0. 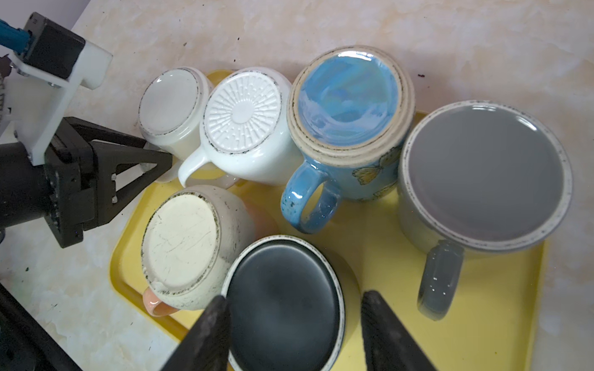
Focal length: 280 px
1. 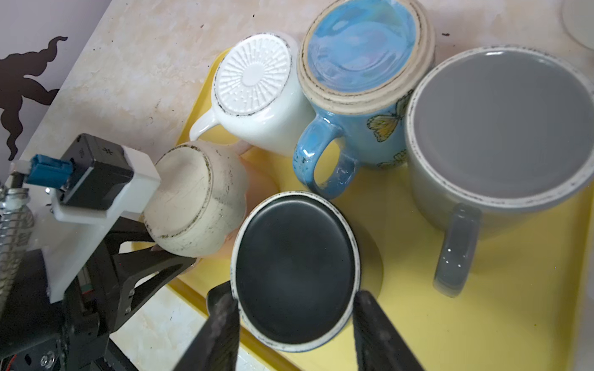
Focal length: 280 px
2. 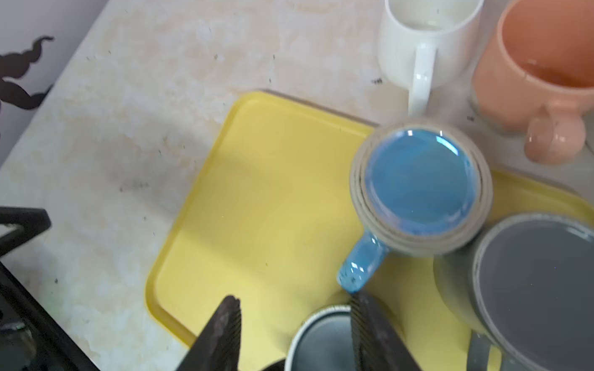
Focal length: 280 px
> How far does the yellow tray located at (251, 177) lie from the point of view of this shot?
Roughly 33.7 cm from the viewpoint.
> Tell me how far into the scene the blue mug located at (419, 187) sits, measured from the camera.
17.8 cm.
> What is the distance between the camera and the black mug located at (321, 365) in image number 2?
Somewhere near 19.3 cm.
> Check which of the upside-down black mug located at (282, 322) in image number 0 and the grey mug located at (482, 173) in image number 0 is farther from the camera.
Looks like the upside-down black mug.
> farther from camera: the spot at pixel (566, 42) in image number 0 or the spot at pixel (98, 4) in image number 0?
It would be the spot at pixel (98, 4) in image number 0.
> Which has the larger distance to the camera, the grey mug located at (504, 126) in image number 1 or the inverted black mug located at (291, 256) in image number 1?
The inverted black mug, by depth.
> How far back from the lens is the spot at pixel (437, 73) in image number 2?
Roughly 26.4 cm.
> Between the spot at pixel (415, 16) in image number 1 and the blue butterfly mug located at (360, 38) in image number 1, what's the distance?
Looks like 3.1 cm.
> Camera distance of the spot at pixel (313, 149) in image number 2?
It's 32.2 cm away.
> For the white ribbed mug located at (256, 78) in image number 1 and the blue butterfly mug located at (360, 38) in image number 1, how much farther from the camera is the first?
Estimated 6.0 cm.
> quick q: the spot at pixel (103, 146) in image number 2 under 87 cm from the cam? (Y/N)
Y
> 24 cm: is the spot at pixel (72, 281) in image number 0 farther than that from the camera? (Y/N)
Y
